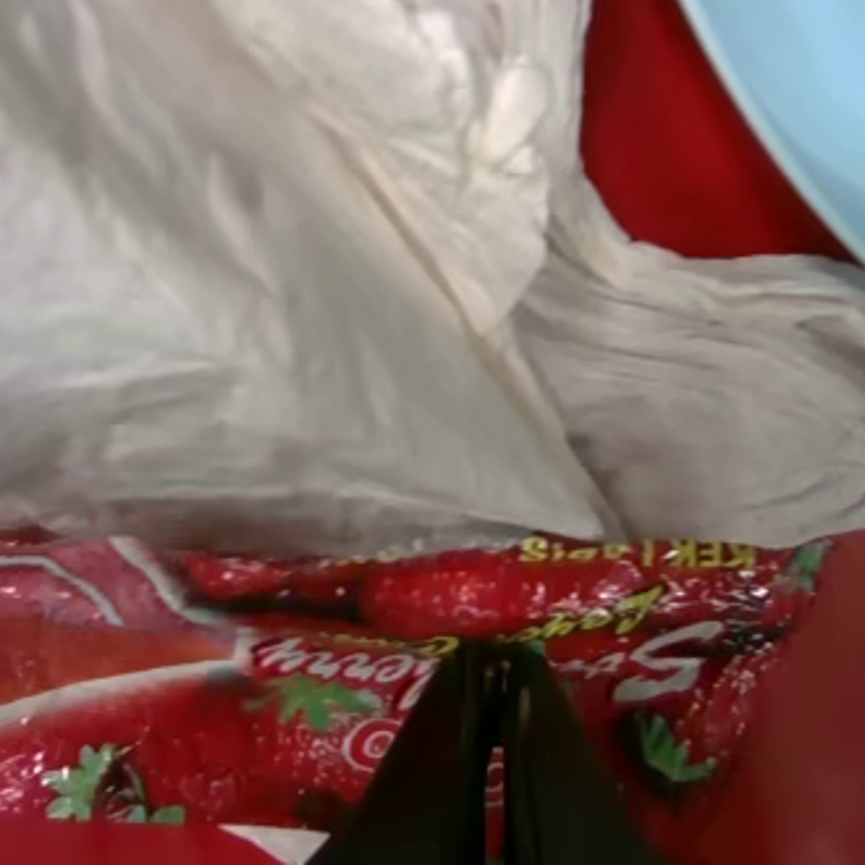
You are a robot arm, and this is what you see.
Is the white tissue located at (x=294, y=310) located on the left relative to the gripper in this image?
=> Yes
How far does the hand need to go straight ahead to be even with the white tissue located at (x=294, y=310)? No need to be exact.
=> 2 cm from the fingertips.
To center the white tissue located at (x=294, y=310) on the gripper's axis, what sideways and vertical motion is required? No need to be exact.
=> The gripper should go 2 cm left and 4 cm up.
